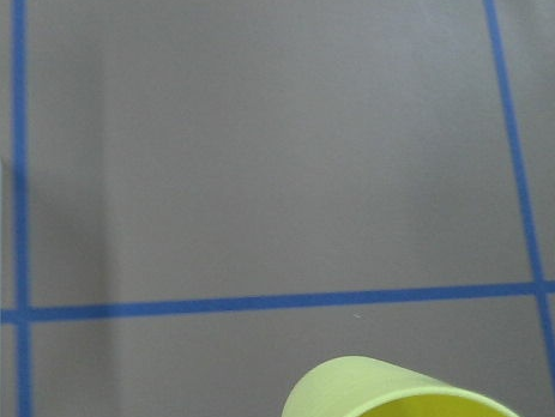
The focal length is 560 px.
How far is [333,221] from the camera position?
451 millimetres

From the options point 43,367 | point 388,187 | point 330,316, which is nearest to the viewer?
point 43,367

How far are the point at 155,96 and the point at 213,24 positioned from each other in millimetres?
82

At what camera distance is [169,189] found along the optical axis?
1.418ft

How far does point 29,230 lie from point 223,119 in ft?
0.567

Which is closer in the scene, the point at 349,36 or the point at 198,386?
the point at 198,386

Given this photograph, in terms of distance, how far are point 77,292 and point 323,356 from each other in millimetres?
190

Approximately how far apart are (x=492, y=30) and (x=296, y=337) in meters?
0.328

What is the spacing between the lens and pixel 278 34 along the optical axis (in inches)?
18.84

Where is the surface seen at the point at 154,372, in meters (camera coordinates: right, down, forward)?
(-0.090, 0.119, 0.401)

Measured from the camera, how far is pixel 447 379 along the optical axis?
0.439 m

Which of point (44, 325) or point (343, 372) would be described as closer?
point (343, 372)

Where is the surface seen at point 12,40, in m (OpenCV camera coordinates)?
(-0.211, -0.134, 0.436)

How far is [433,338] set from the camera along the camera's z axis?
0.444 m

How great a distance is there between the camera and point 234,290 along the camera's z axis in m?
0.424

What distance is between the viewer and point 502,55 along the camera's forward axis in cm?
51.2

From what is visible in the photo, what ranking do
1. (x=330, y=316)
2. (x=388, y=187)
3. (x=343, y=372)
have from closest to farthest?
(x=343, y=372), (x=330, y=316), (x=388, y=187)

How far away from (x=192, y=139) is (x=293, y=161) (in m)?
0.083

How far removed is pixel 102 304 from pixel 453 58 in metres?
0.364

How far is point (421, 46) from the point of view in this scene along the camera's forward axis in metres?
0.501

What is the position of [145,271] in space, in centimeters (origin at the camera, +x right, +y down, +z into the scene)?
(-9.9, 4.7, 41.5)

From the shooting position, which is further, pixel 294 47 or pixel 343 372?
pixel 294 47

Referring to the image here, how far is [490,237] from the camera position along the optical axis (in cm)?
47.2
